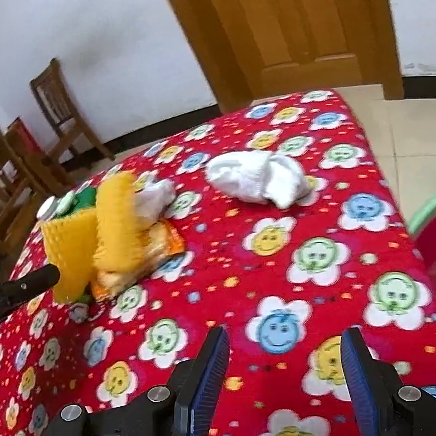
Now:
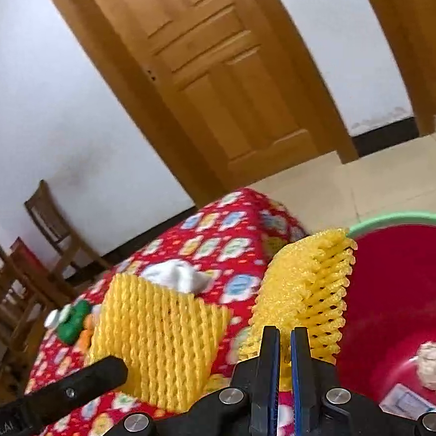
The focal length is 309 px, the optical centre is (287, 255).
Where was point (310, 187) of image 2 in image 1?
hidden
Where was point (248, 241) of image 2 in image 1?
[362, 152]
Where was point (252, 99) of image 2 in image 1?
[306, 11]
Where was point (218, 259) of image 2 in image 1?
[320, 164]
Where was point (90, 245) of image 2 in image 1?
[93, 131]
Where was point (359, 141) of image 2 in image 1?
[409, 83]
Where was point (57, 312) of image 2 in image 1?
[53, 200]
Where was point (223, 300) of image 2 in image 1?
[345, 223]
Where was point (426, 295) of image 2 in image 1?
out of view
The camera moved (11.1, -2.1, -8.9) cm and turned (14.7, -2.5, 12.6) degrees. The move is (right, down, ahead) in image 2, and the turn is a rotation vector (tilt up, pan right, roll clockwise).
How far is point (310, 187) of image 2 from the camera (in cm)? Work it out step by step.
In image 1: hidden, so can't triangulate
Depth ≈ 155.5 cm
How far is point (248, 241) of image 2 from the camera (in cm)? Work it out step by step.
In image 1: (362, 152)
Lens distortion: too large to triangulate
Depth ≈ 36.1 cm
